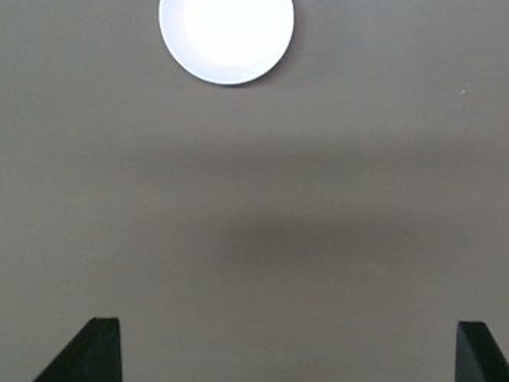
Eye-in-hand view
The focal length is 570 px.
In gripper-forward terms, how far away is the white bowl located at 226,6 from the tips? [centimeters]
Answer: ~38.6 centimeters.
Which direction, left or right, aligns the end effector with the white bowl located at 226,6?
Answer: Left.
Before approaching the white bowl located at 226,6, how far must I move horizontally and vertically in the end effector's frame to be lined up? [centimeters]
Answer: 8.6 centimeters to the left, 13.3 centimeters up.
